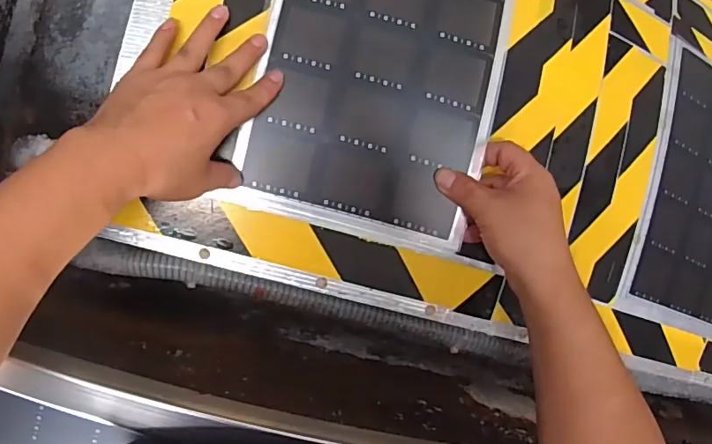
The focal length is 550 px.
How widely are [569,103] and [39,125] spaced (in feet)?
1.910

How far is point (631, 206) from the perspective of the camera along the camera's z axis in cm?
48.8

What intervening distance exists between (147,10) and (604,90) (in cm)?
40.9

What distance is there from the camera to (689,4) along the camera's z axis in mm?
481

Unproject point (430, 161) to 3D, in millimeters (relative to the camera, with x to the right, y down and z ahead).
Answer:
(61, -49, 439)

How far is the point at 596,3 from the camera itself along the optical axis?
0.460 m

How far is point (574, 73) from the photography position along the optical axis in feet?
1.512

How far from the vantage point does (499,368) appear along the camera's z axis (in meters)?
0.677

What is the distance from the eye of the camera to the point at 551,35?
0.456m

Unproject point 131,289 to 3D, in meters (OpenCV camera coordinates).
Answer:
(-0.247, 0.074, 0.564)

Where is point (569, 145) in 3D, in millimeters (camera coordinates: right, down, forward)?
(198, -70, 470)

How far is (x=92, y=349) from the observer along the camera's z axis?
1.345 feet

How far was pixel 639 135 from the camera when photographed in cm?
48.2

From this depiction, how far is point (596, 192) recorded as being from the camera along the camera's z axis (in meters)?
0.477
